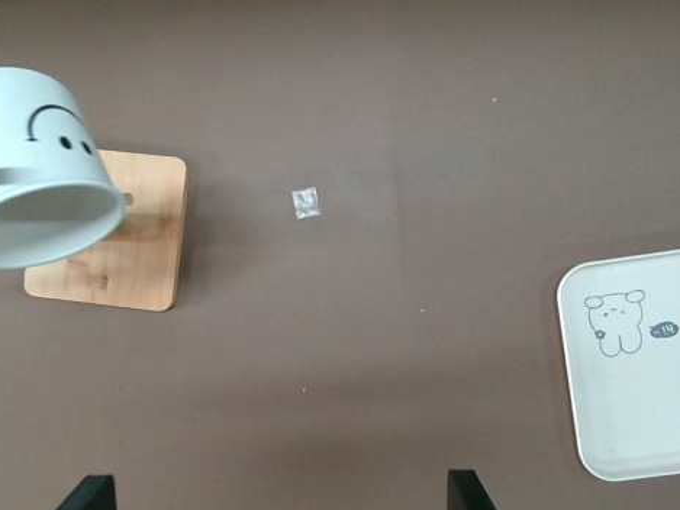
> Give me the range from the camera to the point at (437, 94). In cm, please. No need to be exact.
approximately 58 cm
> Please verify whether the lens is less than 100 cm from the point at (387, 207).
yes
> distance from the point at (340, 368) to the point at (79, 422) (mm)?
approximately 283 mm
